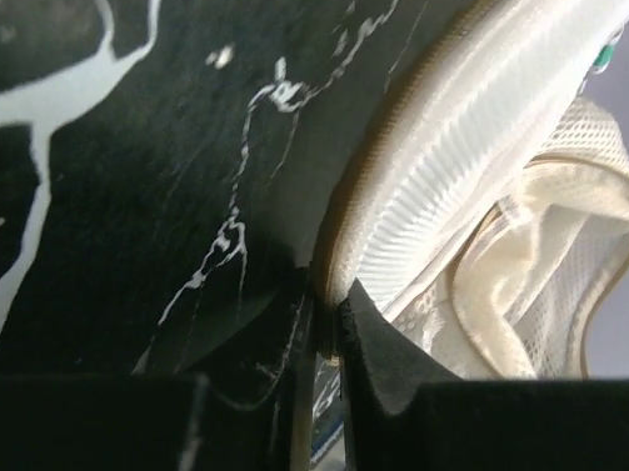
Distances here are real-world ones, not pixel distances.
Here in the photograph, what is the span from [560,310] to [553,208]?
0.072 metres

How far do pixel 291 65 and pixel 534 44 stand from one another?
4.00 inches

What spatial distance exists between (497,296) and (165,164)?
20.5 centimetres

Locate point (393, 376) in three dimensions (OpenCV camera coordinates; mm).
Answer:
(11, 20, 78)

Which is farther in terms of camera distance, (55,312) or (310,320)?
(310,320)

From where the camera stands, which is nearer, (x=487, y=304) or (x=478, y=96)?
(x=478, y=96)

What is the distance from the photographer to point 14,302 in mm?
67

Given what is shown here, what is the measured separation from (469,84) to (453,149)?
0.023 m

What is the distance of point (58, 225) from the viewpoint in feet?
0.216

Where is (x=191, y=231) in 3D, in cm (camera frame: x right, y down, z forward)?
(-2.1, -0.1, 9.2)

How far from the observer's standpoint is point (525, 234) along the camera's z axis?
0.802 ft

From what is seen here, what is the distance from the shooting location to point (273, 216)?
0.116 meters

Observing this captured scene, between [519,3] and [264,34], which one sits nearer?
[264,34]

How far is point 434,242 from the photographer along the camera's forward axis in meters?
0.193

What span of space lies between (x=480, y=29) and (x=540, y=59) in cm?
4.6

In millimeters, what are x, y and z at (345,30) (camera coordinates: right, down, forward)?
(6, -37, 97)

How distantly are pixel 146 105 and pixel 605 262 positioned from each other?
0.318 m

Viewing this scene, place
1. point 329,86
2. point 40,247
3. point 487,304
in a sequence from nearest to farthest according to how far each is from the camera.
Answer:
point 40,247 → point 329,86 → point 487,304

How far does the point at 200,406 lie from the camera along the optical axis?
3.8cm

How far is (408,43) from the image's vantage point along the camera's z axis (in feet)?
0.407

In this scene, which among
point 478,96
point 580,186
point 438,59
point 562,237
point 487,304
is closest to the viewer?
point 438,59

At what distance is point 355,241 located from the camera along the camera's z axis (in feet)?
0.426

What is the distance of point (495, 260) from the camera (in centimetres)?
24.2
